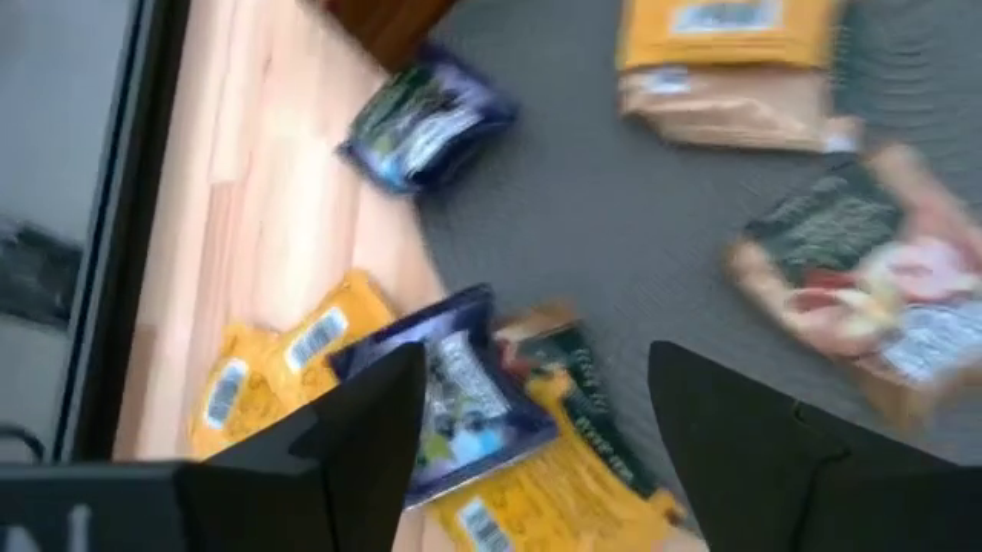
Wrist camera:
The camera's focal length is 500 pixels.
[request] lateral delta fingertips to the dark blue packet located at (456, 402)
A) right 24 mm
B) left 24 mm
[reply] B)
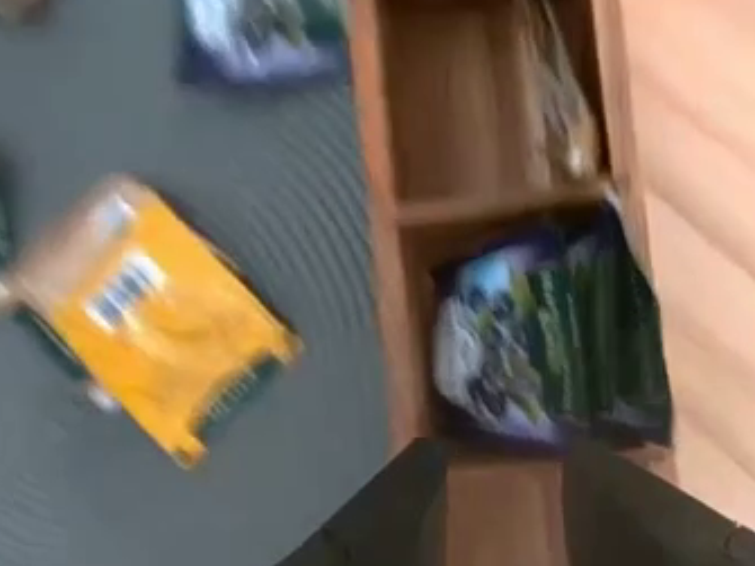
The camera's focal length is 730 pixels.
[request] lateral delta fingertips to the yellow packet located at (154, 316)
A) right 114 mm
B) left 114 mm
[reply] B)
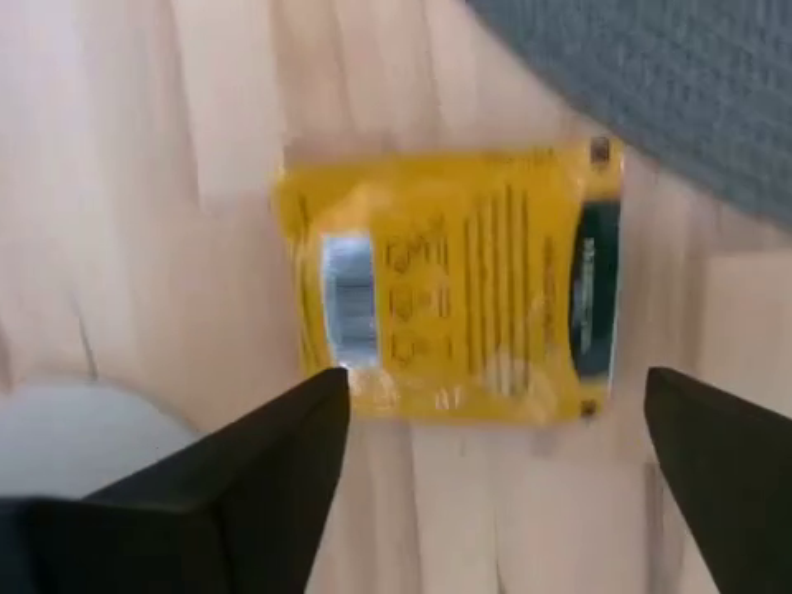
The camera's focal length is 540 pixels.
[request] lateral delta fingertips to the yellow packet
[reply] left 10 mm
